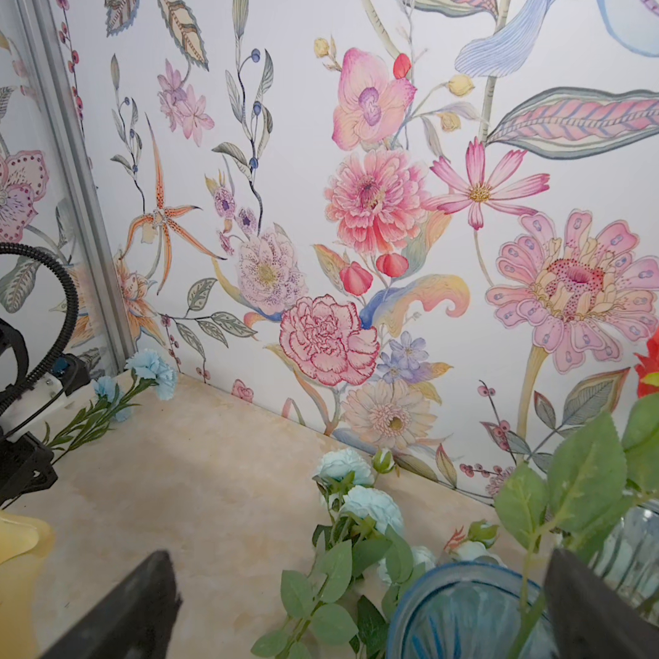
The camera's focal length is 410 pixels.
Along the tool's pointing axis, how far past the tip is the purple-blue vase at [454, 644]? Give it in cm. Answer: 6.5
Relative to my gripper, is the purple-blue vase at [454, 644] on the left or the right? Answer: right
